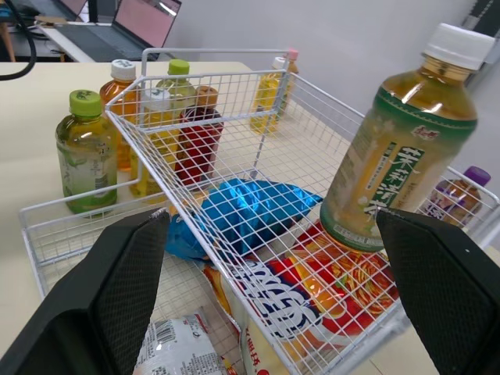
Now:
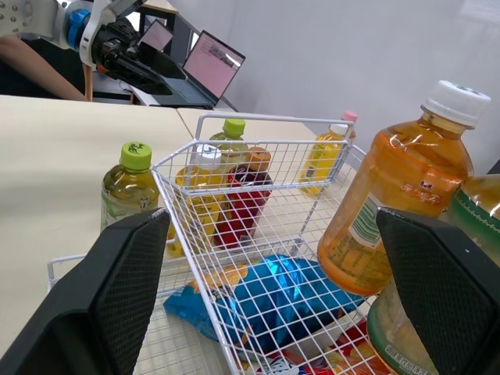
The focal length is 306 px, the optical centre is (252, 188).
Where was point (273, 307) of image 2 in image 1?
[242, 220]
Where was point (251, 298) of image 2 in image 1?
[223, 216]
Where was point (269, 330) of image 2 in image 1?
[241, 238]
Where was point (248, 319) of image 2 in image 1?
[222, 232]
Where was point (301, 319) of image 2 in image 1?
[267, 226]
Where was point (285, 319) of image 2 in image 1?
[254, 228]
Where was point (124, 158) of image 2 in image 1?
[74, 106]
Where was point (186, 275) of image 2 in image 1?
hidden
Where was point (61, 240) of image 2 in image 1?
[23, 201]
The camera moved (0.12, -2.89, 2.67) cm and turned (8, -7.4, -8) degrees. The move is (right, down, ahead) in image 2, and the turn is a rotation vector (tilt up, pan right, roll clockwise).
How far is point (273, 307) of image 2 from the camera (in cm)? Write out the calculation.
Match in image 1: (242, 220)
Lens distortion: small
Without the rotation = (242, 220) rotated by (-8, 7.4, 8) degrees = (274, 265)
Parallax in y = 265 - 307 = -42 px
Pixels from centre = 265 - 188 = 77 px
Depth = (focal length * move down - pixels from centre * move ahead) / parallax = (306 * (-2.89) - 77 * 2.67) / (-42) = (-884.34 - 205.59) / (-42) = -1089.93 / (-42) = 26.0 cm
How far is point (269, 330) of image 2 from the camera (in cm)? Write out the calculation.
Match in image 1: (241, 238)
Lens distortion: small
Without the rotation = (241, 238) rotated by (-8, 7.4, 8) degrees = (271, 284)
Parallax in y = 284 - 330 = -46 px
Pixels from centre = 284 - 188 = 96 px
Depth = (focal length * move down - pixels from centre * move ahead) / parallax = (306 * (-2.89) - 96 * 2.67) / (-46) = (-884.34 - 256.32) / (-46) = -1140.66 / (-46) = 24.8 cm
